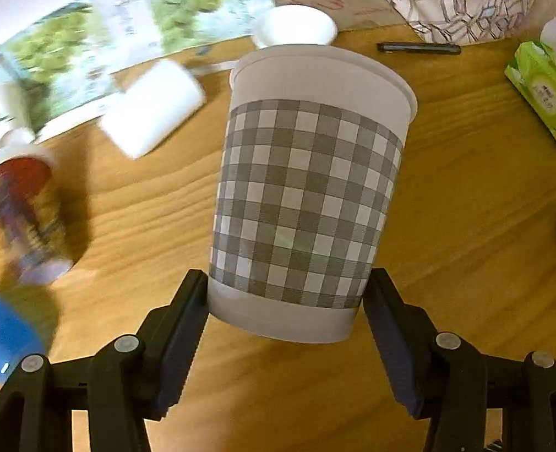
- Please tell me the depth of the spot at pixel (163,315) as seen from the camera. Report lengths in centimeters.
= 9.5
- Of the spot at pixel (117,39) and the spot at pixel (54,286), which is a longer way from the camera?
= spot at pixel (117,39)
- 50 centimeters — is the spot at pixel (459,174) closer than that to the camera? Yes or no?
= yes
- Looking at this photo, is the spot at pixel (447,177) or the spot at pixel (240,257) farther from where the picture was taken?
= spot at pixel (447,177)
